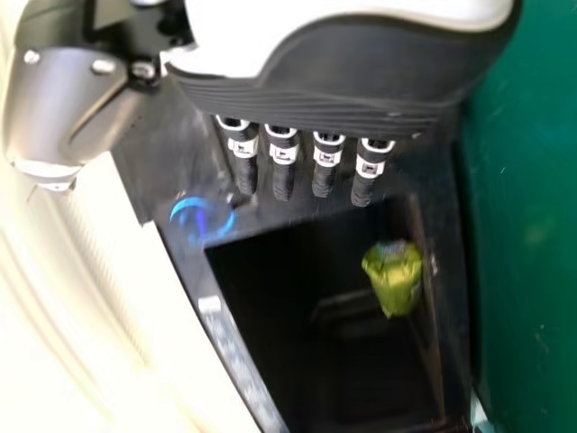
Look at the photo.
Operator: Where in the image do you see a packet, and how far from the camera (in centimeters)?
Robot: (396, 277), 29.9 centimeters
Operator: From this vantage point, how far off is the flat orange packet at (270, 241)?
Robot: No flat orange packet in this image
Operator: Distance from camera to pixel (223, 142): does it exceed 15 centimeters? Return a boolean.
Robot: True
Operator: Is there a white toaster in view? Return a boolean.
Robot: False
